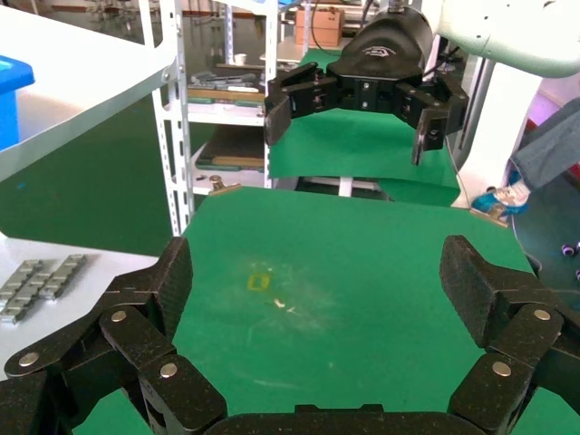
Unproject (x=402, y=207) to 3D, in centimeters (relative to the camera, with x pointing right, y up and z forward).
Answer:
(22.8, 2.1, 80.0)

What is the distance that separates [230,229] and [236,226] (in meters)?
0.015

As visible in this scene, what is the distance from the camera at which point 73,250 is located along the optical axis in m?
0.774

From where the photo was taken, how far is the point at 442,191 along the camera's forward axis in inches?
53.36

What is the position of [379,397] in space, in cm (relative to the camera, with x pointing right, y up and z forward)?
(10.2, -20.5, 44.5)

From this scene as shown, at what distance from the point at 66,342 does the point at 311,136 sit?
1328mm

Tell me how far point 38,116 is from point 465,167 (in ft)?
6.161

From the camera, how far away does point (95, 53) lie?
1.784 ft

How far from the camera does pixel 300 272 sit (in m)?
0.613

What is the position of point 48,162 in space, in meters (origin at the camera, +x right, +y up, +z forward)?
(-1.500, 0.341, 2.426)

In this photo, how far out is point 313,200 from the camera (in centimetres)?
79.3

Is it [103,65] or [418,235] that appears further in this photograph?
[418,235]

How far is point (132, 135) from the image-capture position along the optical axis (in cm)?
282.1

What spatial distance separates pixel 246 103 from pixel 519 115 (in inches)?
45.83

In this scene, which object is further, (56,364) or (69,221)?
(69,221)

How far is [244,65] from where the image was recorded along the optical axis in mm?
1902

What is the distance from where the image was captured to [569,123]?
5.382ft

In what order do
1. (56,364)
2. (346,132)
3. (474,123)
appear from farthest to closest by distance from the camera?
(474,123)
(346,132)
(56,364)

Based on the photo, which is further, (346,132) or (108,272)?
(346,132)

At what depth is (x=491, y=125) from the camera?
5.786 ft

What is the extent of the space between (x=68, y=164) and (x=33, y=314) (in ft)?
6.868

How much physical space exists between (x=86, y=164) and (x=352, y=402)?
246.9cm

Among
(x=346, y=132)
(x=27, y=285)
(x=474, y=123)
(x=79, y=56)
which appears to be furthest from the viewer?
(x=474, y=123)
